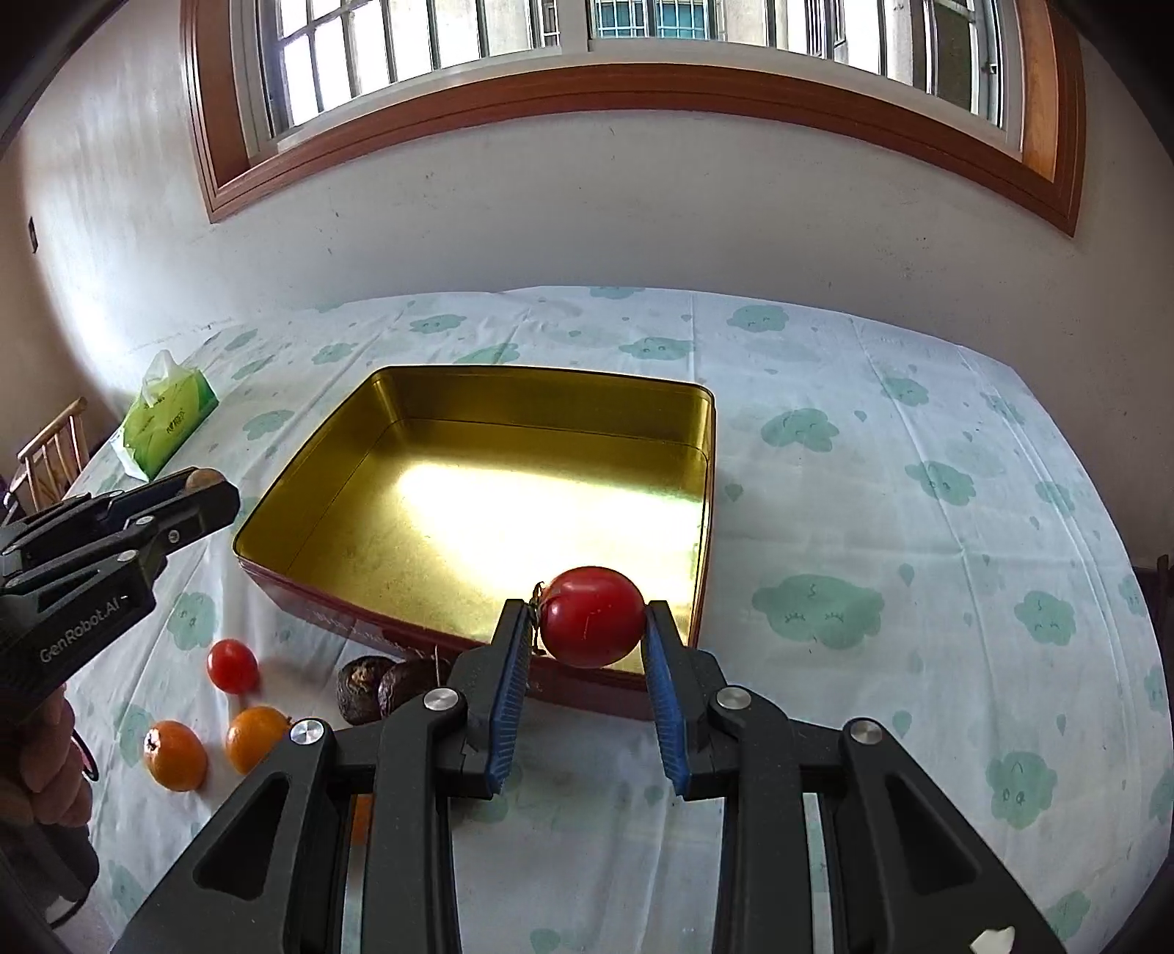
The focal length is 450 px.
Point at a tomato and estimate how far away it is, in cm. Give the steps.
Pixel: (593, 615)
Edge pixels: (537, 622), (644, 612)
Apparent size = sqrt((644 - 537)**2 + (622 - 612)**2) = 107 px
Actual size ~ 2.7 cm
Depth = focal length * actual size / apparent size = 450 * 2.7 / 107 = 11.4 cm
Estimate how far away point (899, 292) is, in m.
0.470
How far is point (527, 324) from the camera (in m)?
0.424
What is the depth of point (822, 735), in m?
0.065
